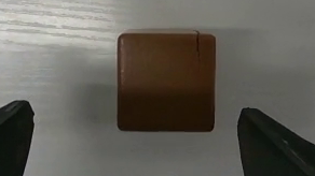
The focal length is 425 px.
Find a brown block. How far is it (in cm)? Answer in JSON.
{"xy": [166, 81], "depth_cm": 12.4}
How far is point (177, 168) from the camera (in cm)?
18.9
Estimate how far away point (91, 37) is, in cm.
18.3
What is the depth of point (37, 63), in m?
0.184
